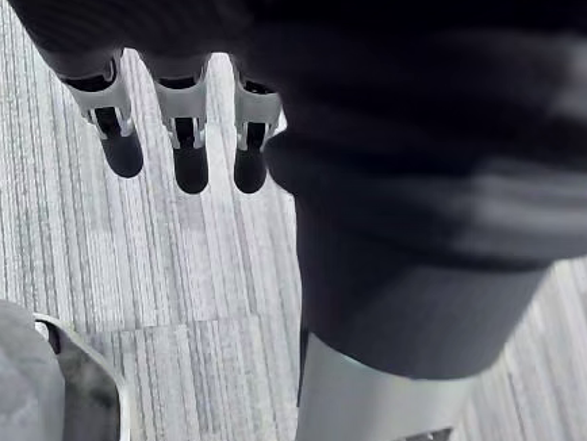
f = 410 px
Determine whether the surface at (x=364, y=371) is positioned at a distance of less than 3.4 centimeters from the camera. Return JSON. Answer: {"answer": false}
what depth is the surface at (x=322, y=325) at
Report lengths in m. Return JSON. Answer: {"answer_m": 0.071}
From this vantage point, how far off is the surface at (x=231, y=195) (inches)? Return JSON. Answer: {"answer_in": 22.4}
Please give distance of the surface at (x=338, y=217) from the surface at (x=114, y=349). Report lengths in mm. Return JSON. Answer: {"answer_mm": 465}
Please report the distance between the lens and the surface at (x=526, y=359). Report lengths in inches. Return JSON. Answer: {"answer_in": 30.7}
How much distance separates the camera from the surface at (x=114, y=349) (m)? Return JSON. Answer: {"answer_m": 0.448}
